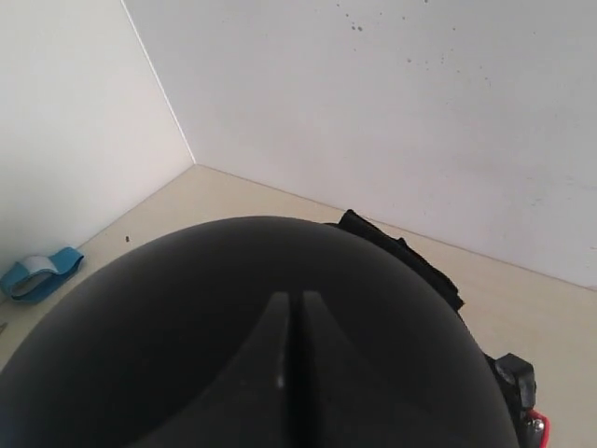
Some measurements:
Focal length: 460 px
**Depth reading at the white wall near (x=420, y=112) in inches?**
21.6 in

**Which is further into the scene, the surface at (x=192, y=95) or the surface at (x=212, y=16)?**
The surface at (x=192, y=95)

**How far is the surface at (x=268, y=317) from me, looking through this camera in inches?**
4.0 in

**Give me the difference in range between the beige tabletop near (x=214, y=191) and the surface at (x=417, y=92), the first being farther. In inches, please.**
13.1 in

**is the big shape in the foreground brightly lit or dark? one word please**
dark

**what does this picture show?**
a big dark rounded shape fills the front of the view, with a pale beige surface, a few small items and plain white walls behind it.

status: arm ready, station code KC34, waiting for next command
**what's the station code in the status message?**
it's KC34

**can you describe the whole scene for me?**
a large, smooth black dome-like shape takes up most of the lower part of the view and hides much of the beige surface behind it. a blue and white item sits off to the left, and some black items, with a bit of red near one of them, are partly visible on the right. speckled white walls meet in a corner at the back.

